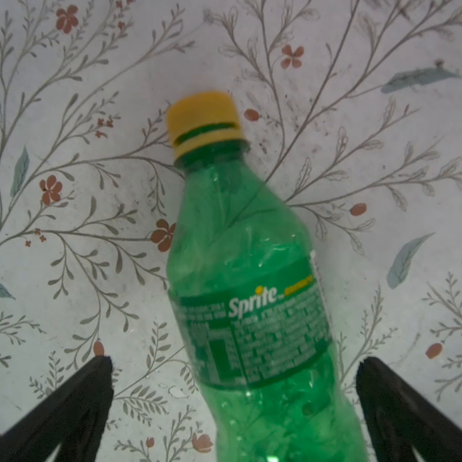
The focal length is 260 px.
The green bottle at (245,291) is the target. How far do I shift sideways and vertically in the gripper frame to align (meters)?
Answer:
Right 0.003 m; up 0.026 m
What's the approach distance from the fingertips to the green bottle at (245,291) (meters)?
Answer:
0.012 m
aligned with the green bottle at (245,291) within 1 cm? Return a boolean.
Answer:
False
